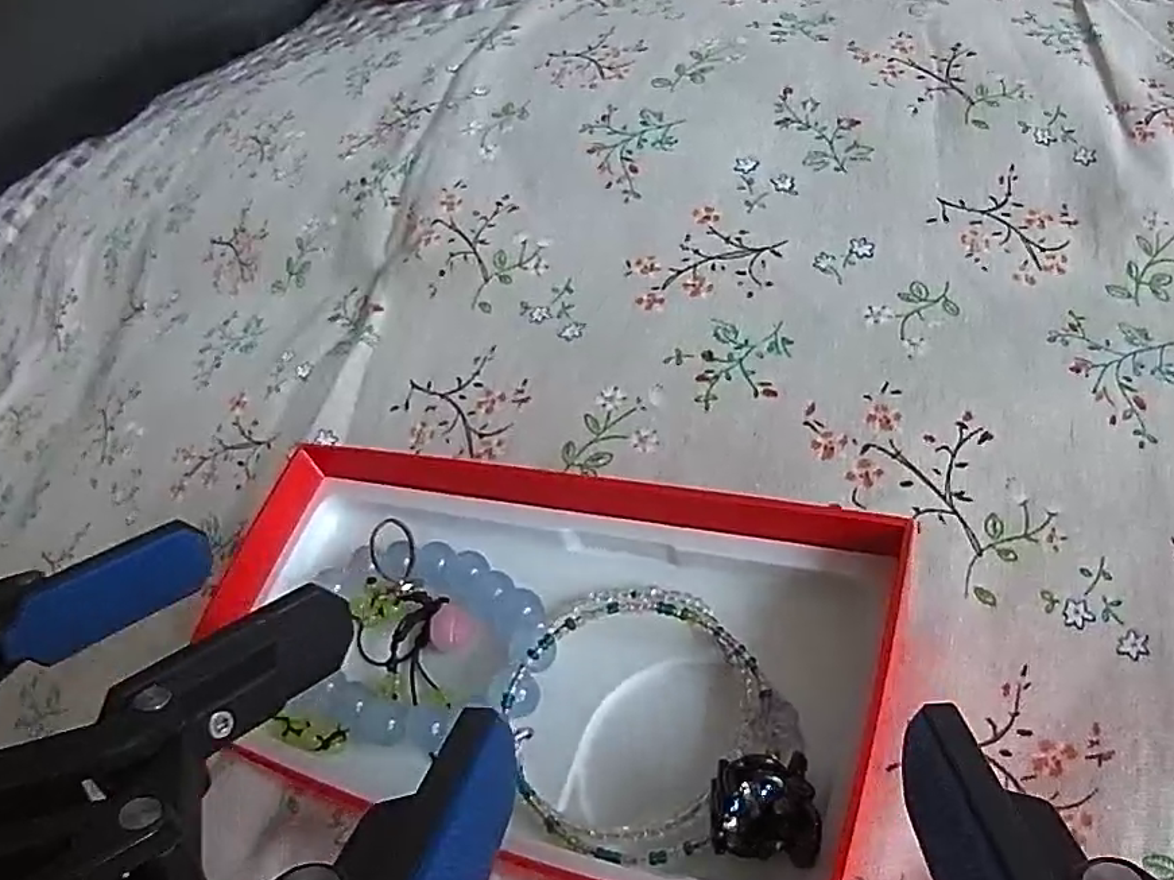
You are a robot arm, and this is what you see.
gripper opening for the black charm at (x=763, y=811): 2.0 cm.
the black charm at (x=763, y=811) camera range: 15.3 cm.
